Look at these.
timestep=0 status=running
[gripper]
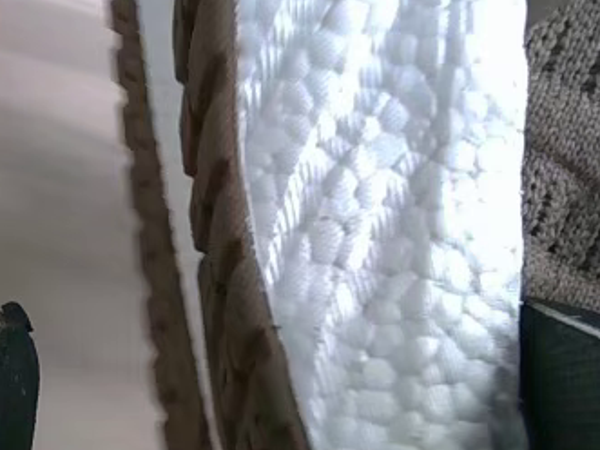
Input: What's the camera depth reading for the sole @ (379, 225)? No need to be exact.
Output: Around 8 cm.
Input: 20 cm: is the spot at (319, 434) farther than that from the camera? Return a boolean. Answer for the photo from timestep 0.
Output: False
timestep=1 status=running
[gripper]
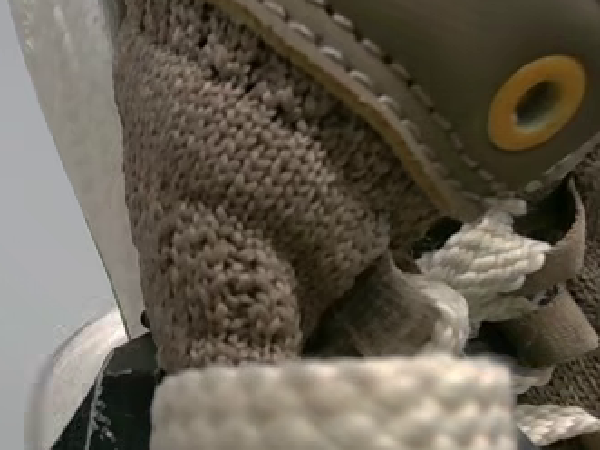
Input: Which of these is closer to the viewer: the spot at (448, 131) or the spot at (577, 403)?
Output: The spot at (448, 131).
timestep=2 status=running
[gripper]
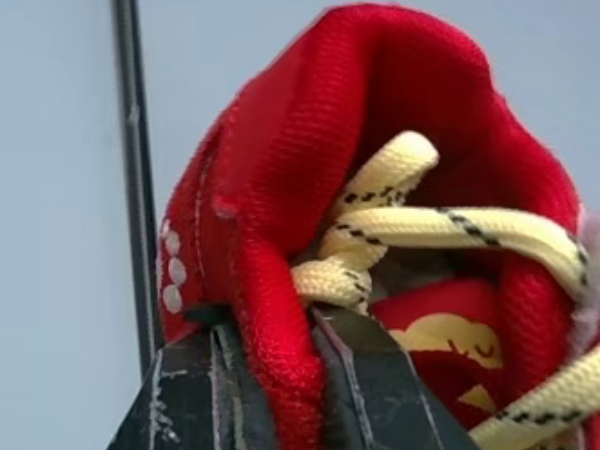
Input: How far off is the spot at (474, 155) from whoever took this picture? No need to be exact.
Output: Around 10 cm.
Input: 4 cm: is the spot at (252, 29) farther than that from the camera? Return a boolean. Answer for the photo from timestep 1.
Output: True
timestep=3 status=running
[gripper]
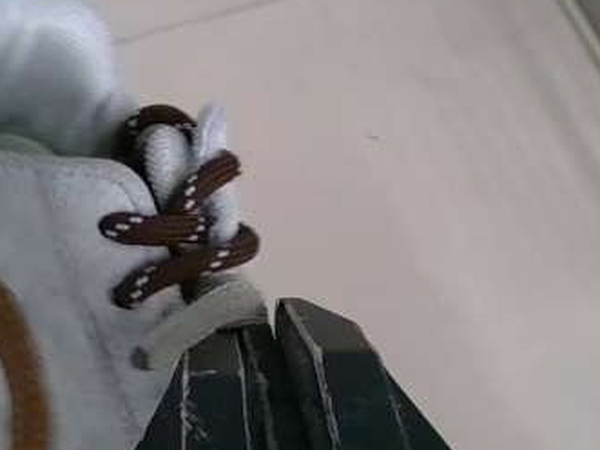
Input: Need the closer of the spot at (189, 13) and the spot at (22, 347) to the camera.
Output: The spot at (22, 347).
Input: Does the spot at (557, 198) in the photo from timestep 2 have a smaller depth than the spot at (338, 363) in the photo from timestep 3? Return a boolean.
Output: False
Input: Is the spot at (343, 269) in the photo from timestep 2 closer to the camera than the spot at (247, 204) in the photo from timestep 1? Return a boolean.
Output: False
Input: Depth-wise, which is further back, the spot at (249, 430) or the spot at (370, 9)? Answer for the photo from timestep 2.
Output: The spot at (370, 9).
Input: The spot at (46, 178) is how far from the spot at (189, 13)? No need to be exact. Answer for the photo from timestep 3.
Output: Around 13 cm.
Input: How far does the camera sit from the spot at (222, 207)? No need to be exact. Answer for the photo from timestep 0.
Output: Around 8 cm.
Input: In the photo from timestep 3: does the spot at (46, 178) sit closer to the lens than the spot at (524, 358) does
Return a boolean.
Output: True
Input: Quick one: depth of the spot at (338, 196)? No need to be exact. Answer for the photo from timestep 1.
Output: Around 6 cm.
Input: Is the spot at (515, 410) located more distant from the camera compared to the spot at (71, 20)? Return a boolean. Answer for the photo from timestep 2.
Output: False
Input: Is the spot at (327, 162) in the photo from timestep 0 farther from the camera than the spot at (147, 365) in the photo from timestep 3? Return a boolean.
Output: False
